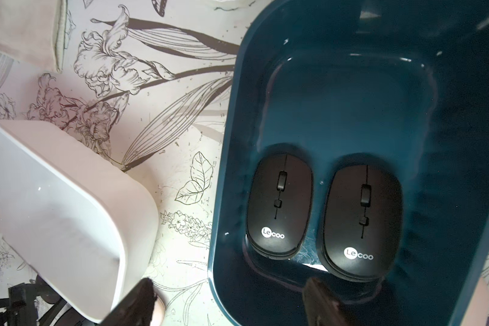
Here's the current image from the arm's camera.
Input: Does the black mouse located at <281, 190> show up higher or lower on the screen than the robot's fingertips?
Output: The black mouse located at <281, 190> is higher in the 2D image.
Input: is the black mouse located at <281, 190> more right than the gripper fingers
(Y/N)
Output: Y
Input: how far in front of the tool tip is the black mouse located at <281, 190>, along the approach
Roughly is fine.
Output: Looks like 10 centimeters.
